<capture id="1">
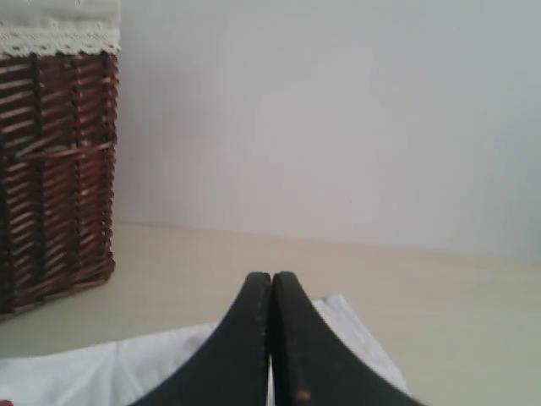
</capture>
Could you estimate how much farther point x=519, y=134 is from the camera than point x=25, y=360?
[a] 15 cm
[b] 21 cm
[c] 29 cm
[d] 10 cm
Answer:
b
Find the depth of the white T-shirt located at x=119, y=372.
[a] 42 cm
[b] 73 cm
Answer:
a
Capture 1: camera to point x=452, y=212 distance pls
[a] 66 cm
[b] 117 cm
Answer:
a
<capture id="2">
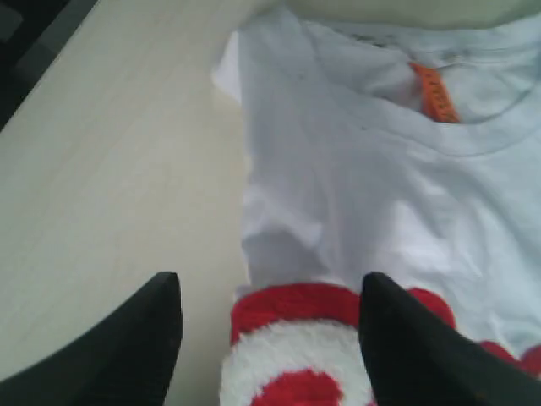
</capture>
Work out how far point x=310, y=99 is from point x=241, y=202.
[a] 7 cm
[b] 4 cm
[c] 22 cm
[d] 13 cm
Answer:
a
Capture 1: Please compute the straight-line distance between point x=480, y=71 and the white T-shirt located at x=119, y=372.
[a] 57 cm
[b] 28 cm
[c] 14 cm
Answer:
a
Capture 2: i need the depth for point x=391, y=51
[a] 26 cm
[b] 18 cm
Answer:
a
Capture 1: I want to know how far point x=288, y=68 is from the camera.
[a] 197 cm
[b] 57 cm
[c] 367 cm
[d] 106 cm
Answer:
b
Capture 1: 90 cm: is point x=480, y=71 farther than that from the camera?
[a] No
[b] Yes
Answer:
a
